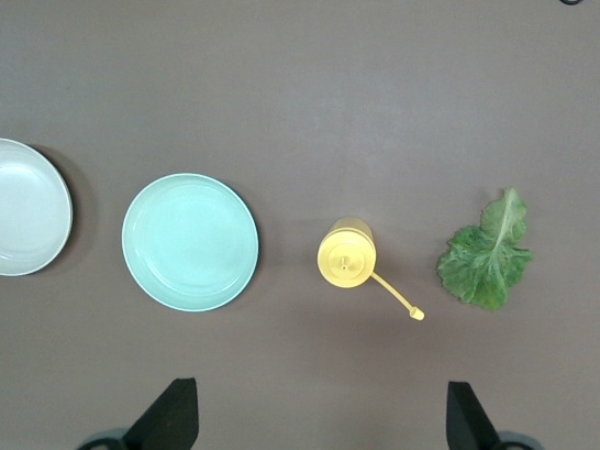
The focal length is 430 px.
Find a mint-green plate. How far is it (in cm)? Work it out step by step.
Position in the image: (188, 241)
Edge pixels: (140, 191), (240, 292)
Apparent size = √((240 - 140)² + (292 - 191)²) = 142 px
Actual size ≈ 19.9 cm
Depth = focal length · actual size / apparent size = 430 · 19.9 / 142 = 60.3 cm
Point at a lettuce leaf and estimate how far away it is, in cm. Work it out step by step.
Position in the image: (486, 254)
Edge pixels: (458, 299), (522, 200)
Apparent size = √((522 - 458)² + (299 - 200)²) = 118 px
Actual size ≈ 16.5 cm
Depth = focal length · actual size / apparent size = 430 · 16.5 / 118 = 60.1 cm
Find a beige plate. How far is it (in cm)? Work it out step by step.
Position in the image: (29, 222)
Edge pixels: (36, 151), (36, 271)
Apparent size = 271 - 151 = 120 px
Actual size ≈ 17.4 cm
Depth = focal length · actual size / apparent size = 430 · 17.4 / 120 = 62.3 cm
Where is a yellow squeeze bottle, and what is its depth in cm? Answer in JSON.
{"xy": [346, 252], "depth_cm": 44.5}
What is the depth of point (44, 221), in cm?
61.9
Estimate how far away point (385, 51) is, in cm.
57.8
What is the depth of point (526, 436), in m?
0.64
